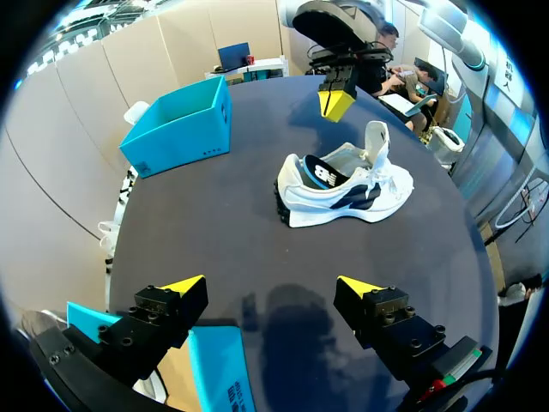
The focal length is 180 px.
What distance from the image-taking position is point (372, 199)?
279mm

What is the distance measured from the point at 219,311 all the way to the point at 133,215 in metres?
0.35

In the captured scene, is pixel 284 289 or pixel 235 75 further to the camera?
pixel 235 75

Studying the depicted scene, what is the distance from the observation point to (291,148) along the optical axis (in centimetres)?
44.4

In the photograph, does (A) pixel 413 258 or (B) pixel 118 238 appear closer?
(A) pixel 413 258

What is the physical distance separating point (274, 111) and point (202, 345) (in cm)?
67.8

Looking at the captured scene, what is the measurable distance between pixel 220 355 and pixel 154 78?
278.9 cm

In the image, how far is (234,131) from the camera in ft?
1.71

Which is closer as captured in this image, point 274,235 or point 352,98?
point 352,98

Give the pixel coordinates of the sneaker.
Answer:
[343,184]

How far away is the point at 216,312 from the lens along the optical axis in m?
0.25

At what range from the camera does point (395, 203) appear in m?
0.28

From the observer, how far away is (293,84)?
73.7 cm

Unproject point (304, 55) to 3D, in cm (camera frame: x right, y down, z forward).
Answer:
(36.1, -178.1, 150.0)

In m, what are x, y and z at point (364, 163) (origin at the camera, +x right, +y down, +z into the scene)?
(0.160, -0.081, 0.282)

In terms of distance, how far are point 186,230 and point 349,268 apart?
317 millimetres

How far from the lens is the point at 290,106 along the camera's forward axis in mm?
588

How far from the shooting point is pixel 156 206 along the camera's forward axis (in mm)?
389
